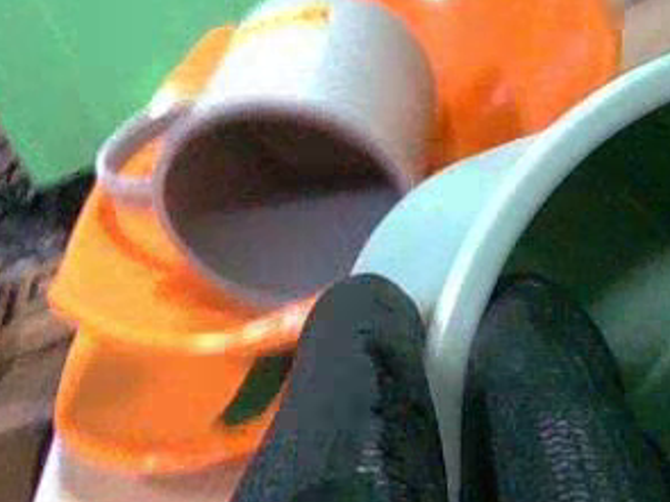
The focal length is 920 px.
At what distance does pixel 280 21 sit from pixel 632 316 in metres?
0.185

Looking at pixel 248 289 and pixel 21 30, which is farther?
pixel 21 30

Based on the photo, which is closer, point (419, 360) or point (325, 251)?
point (419, 360)

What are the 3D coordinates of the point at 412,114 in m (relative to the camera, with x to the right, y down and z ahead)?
(0.025, -0.043, 0.293)

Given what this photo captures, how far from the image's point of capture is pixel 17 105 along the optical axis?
0.603 metres

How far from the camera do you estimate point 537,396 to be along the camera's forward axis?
0.070m

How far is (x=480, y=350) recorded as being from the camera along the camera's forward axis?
0.262 ft

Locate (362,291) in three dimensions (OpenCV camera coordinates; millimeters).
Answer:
(3, 4, 85)

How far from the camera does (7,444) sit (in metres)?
0.808

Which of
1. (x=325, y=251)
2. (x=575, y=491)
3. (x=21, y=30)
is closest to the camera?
(x=575, y=491)

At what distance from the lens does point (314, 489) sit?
6.4 cm

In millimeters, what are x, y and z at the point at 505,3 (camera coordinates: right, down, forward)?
(59, -86, 316)

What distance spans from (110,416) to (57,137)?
0.353 meters

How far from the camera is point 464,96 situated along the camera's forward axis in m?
0.322

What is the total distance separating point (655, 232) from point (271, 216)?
17.6 cm

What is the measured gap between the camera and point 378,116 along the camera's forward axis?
0.276m

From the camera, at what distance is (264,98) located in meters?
0.265

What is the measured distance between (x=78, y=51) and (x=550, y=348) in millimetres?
546

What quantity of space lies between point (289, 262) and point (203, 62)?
111mm

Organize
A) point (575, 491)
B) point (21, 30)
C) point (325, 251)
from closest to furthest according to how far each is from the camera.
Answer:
point (575, 491) < point (325, 251) < point (21, 30)

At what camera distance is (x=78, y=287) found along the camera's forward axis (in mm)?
291
